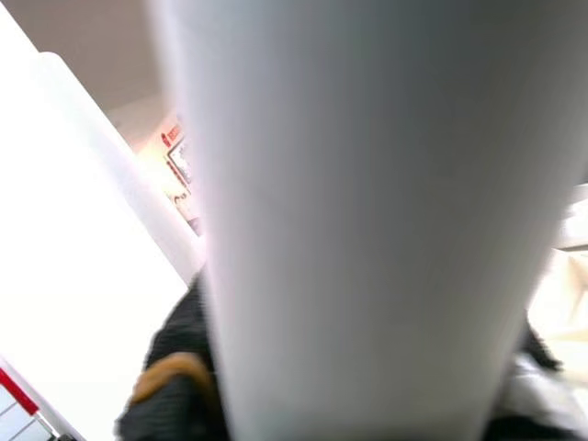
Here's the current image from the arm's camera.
1. Is it more than 6cm from the camera to the point at (398, 76)?
no
2. Tell me the distance between the camera and the point at (447, 147). No need to be exact.
roughly 4cm
3. Give the depth of the point at (506, 47) relative to the camera. No need to be exact.
roughly 4cm
4. How far back from the lens is the point at (567, 103)? No need to be exact.
roughly 4cm
5. What's the distance to the point at (251, 99) from the camera position? No need to be exact.
roughly 5cm
